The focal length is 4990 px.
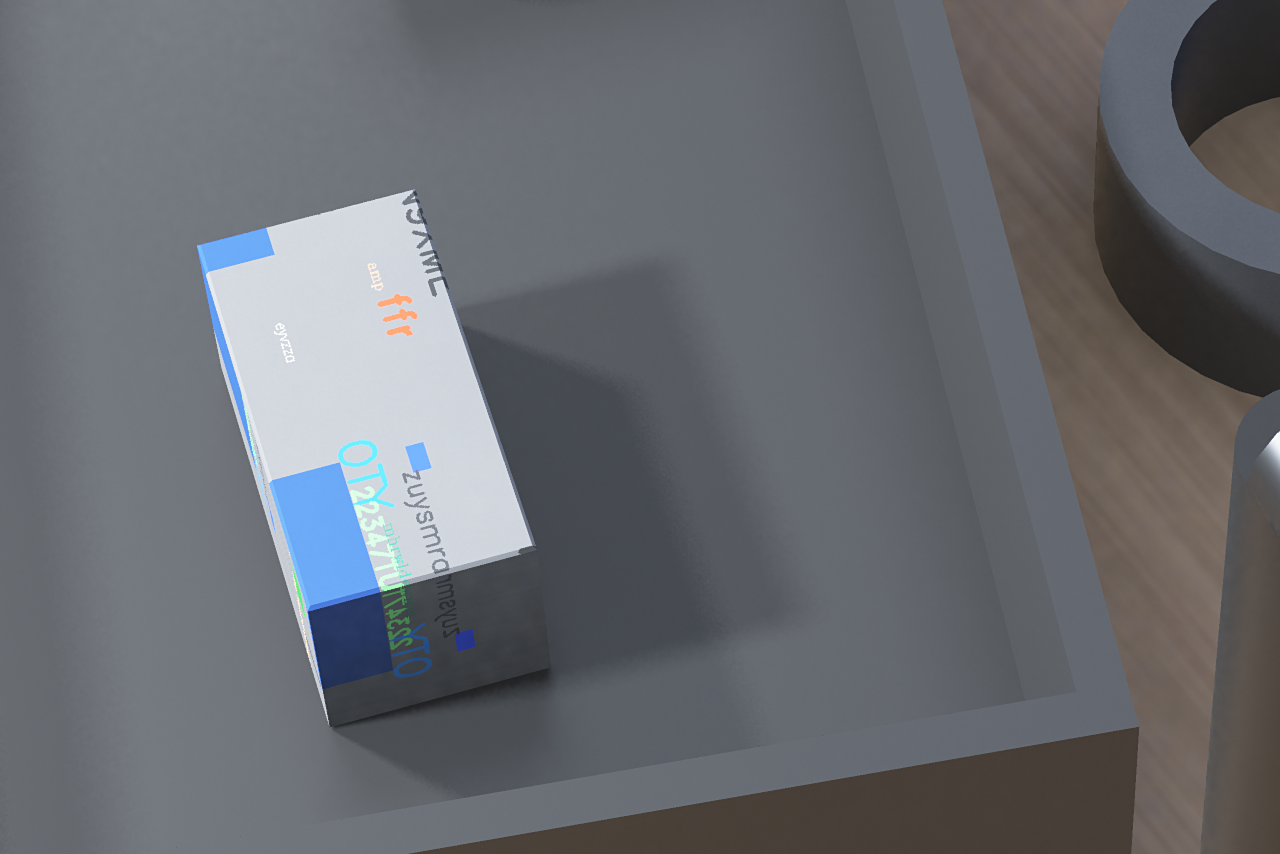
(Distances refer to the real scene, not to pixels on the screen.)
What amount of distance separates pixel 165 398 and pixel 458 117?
10.5cm

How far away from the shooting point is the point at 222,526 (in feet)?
3.729

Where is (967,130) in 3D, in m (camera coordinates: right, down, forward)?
(0.072, -0.065, 1.100)

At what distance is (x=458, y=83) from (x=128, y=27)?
0.276 ft

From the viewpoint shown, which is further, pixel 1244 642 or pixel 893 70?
pixel 893 70

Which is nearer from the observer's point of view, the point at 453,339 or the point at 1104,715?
the point at 1104,715

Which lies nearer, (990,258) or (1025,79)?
(990,258)

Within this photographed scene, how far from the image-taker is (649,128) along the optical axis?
119.7cm

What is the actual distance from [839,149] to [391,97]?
0.110 m

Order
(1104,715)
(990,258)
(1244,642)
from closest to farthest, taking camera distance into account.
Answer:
(1244,642)
(1104,715)
(990,258)

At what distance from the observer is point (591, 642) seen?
111.4cm

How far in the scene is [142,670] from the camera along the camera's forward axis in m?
1.115

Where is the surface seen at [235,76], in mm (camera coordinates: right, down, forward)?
(-98, -85, 1212)

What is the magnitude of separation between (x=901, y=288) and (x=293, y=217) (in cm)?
14.6

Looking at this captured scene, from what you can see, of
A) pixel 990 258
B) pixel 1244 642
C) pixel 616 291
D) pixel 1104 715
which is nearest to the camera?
pixel 1244 642

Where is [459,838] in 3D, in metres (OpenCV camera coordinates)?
(-0.036, 0.083, 1.003)

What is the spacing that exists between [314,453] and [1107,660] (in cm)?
18.5

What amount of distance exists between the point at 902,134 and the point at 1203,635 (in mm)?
136

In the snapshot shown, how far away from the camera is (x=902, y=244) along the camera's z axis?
1.173 m

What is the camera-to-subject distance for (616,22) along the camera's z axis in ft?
3.991

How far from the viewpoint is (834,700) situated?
1.102 m

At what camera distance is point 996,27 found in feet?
3.982

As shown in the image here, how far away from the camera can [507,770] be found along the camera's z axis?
1.096 m
